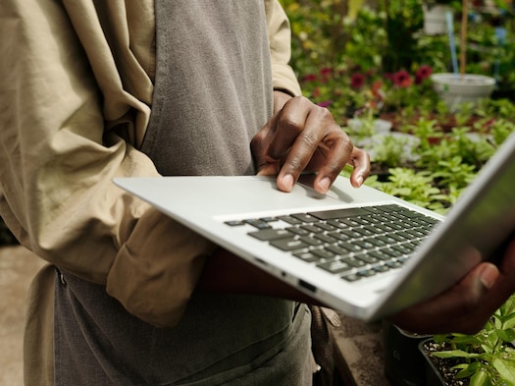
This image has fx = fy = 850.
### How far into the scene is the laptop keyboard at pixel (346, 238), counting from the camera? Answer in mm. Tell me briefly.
Close to 910 millimetres.

